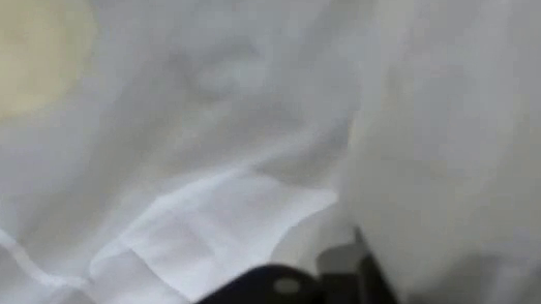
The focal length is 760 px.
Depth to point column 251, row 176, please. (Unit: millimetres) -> About 363 millimetres
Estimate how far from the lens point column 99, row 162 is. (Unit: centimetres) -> About 33.9 centimetres
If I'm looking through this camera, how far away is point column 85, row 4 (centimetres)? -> About 31.3 centimetres
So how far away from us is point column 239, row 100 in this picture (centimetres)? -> About 34.8 centimetres
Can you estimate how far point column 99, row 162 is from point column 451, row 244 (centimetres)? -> About 24.5 centimetres
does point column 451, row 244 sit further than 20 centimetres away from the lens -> No
